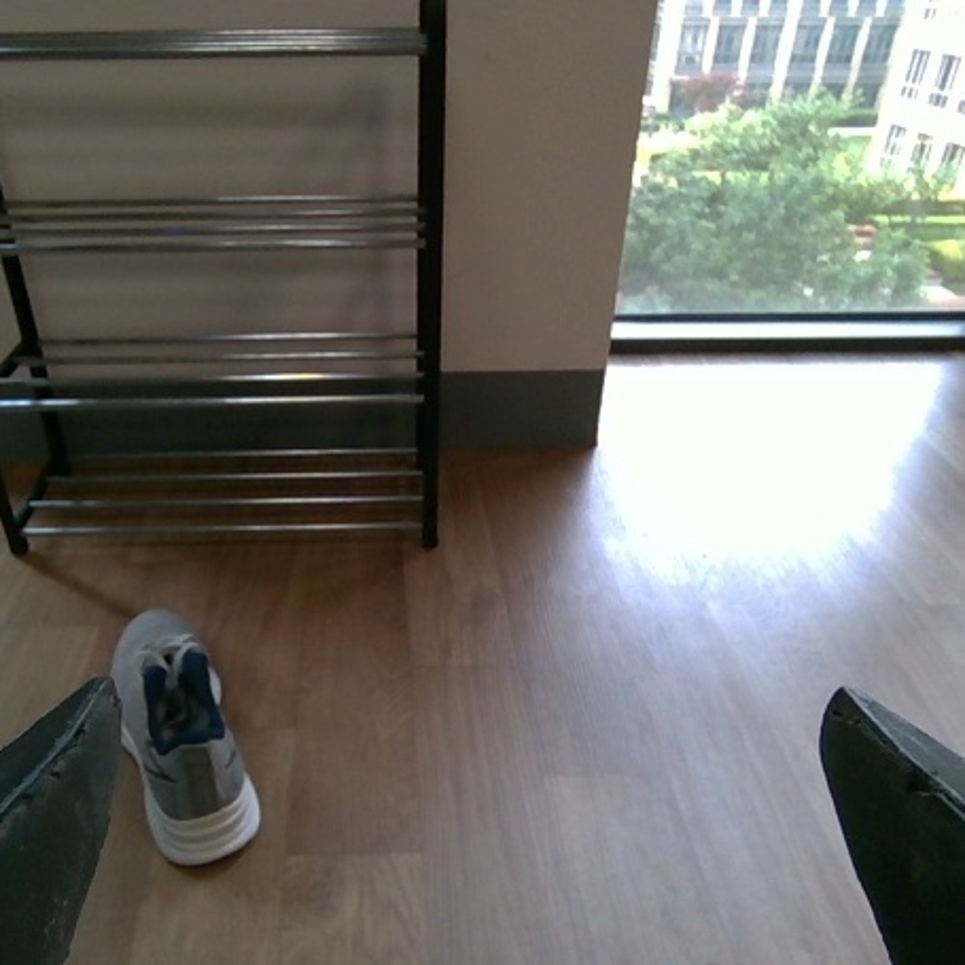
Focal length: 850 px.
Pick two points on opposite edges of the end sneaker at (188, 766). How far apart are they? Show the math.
Physical size ~ 21.2 cm
Edges: (140, 616), (218, 858)
Size in pixels = sqrt((218 - 140)**2 + (858 - 616)**2) = 254 px
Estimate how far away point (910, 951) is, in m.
0.08
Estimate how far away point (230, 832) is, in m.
0.63
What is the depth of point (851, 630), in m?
0.87
